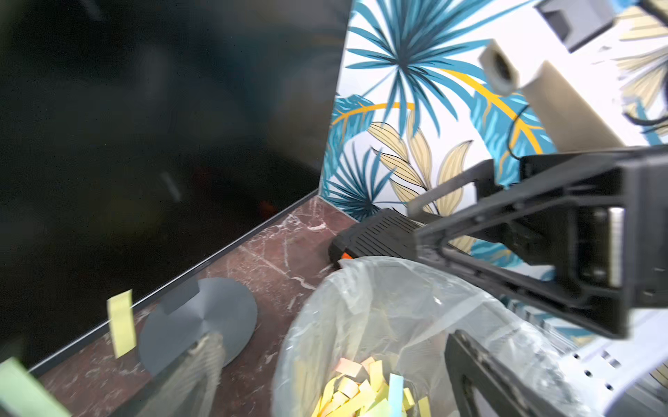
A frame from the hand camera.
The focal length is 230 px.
The distance from the camera to the spot at pixel (237,250) comes out to 62 cm.
The distance from the camera to the spot at pixel (310,266) comes out to 62 cm.
The distance from the camera to the spot at pixel (176,271) comes out to 31 cm.
The distance from the camera to the spot at pixel (502,402) comes out to 6 cm.
The distance from the camera to the spot at pixel (497,346) comes out to 24 cm.
The distance from the camera to the spot at pixel (160,156) comes out to 23 cm.
By my estimate, the spot at pixel (257,240) is 66 cm from the camera.
